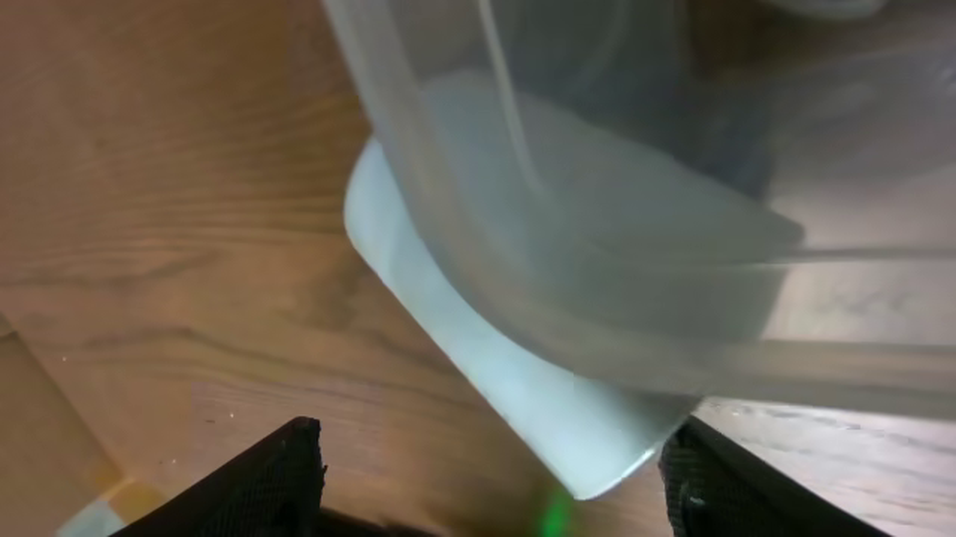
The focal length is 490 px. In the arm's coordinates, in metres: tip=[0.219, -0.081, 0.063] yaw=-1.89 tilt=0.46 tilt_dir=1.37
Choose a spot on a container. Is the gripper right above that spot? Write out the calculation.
Container: at (672, 158)
Spot straight below the gripper: (580, 280)
Offset right in the image ≈ 0.019 m
Offset up in the image ≈ 0.040 m
Image right, in the arm's axes = (cos(yaw), sin(yaw)) = (cos(-1.89), sin(-1.89)) = (-0.314, -0.949)
Image up, in the arm's axes = (-sin(yaw), cos(yaw)) = (0.949, -0.314)
Move = offset right · image right + offset up · image up = 0.019 · (-0.314, -0.949) + 0.040 · (0.949, -0.314) = (0.032, -0.031) m
Target = tip + move = (0.219, -0.081) + (0.032, -0.031) = (0.251, -0.112) m
Length of the move = √(0.032² + (-0.031)²) = 0.045 m
Lined up (within 0.02 m)? 0.045 ≥ 0.02, so no
